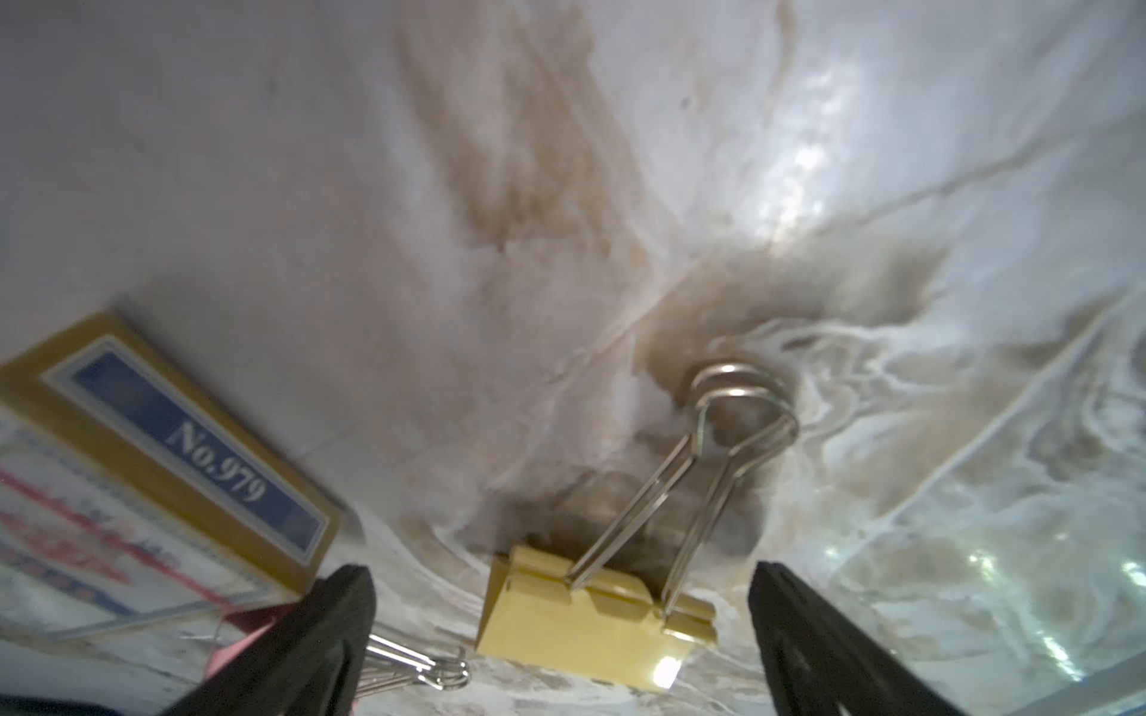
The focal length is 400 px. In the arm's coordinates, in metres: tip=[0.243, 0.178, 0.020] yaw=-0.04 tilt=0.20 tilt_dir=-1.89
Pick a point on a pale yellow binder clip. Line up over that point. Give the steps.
Pale yellow binder clip: at (575, 617)
Where the gripper would land: (567, 585)
Error right in the image ≈ 0.003 m
Error up in the image ≈ 0.000 m
Image right, in the arm's axes = (cos(yaw), sin(yaw)) = (cos(-0.04), sin(-0.04)) = (0.999, -0.040)
Image up, in the arm's axes = (-sin(yaw), cos(yaw)) = (0.040, 0.999)
Move = error right × image right + error up × image up = 0.003 × (0.999, -0.040) + 0.000 × (0.040, 0.999) = (0.003, 0.000) m
Target = tip + move = (0.243, 0.178) + (0.003, 0.000) = (0.246, 0.178) m
Distance to move = √(0.003² + 0.000²) = 0.003 m
Lined up before the move (within 0.02 m)? 0.003 < 0.02, so yes
